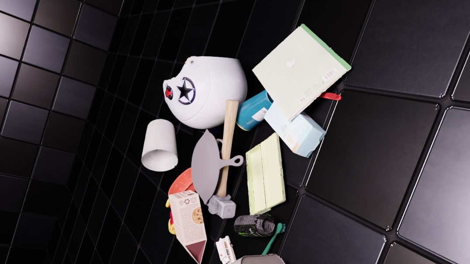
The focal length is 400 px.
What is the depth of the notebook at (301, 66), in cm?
98.7
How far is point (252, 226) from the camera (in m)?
0.954
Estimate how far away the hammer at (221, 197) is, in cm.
110.3
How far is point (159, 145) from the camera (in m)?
1.446
